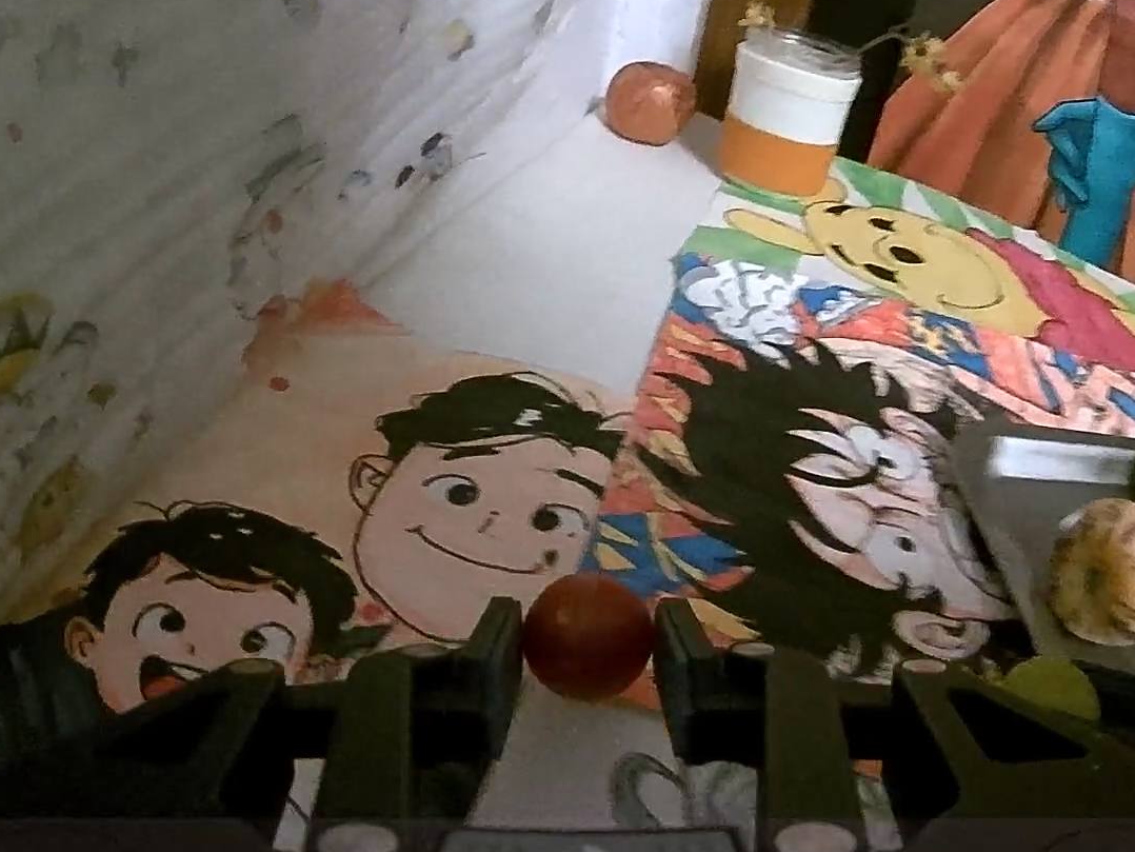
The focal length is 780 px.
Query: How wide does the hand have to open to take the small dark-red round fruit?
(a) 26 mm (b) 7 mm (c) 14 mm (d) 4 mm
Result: a
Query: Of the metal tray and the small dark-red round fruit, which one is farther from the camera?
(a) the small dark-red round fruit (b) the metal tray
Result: b
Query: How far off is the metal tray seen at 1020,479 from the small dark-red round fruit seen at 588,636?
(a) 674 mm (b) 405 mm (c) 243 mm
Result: c
